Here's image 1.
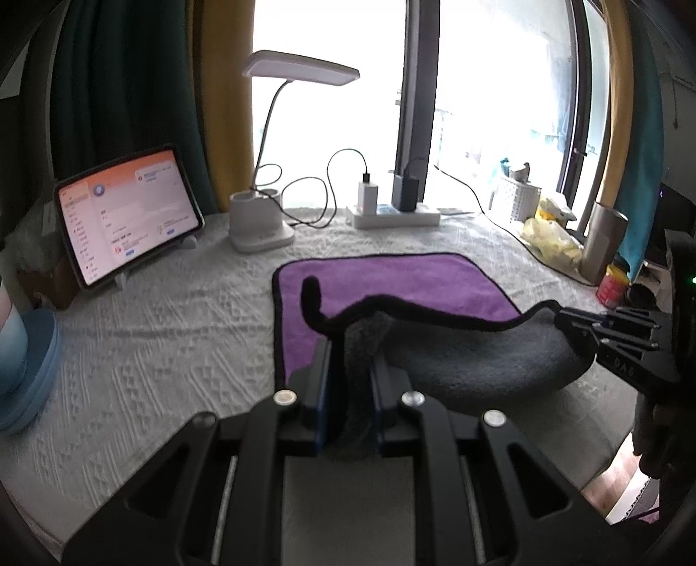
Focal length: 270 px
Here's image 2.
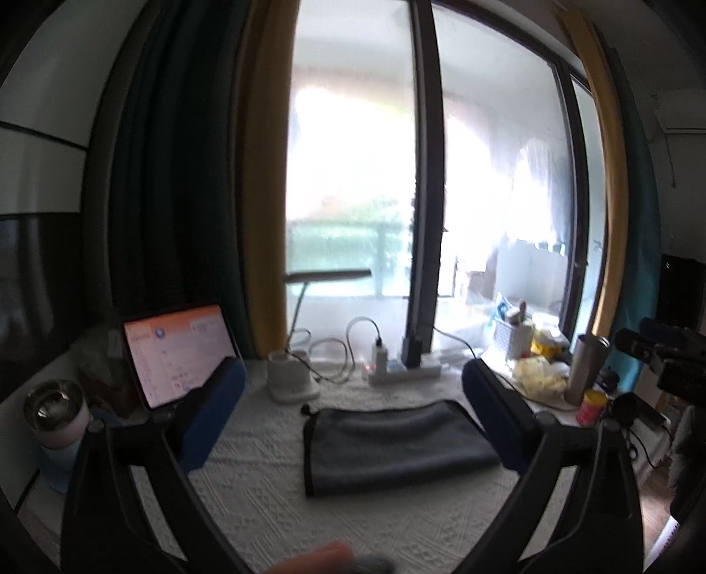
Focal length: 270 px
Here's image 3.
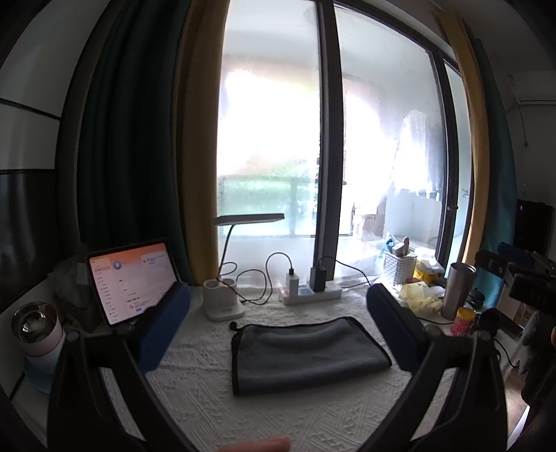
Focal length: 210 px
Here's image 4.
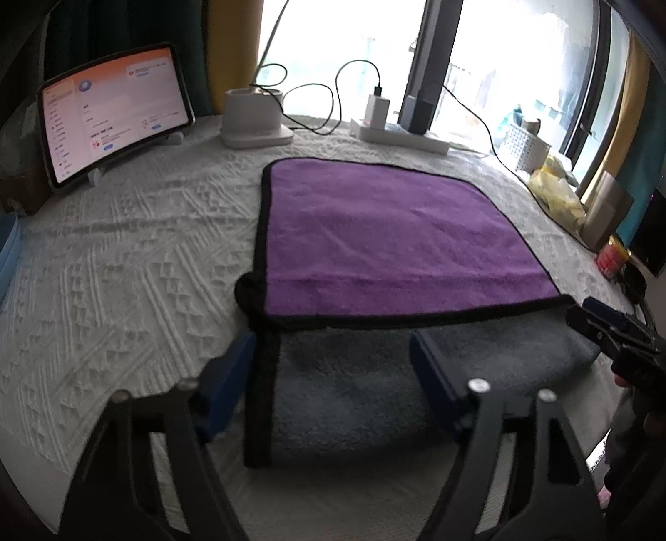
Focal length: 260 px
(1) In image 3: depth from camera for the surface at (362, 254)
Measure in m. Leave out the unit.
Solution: 0.874
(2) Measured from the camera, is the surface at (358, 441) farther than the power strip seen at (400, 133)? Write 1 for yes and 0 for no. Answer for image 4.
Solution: 0
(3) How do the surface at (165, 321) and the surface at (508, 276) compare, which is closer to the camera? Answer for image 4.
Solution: surface at (165, 321)
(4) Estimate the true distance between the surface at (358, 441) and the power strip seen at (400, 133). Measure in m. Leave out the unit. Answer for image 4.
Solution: 0.440
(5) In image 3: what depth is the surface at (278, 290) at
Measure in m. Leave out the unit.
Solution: 0.655
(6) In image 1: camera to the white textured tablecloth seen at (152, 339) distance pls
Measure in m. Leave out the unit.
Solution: 0.224
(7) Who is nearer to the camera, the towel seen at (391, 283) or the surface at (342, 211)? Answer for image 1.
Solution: towel seen at (391, 283)
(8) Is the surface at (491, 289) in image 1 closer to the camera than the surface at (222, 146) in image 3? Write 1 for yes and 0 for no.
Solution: 1
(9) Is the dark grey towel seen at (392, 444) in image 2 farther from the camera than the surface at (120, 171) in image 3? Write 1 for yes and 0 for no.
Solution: 0
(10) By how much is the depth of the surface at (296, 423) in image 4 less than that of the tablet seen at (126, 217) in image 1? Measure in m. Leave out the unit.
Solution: 0.203
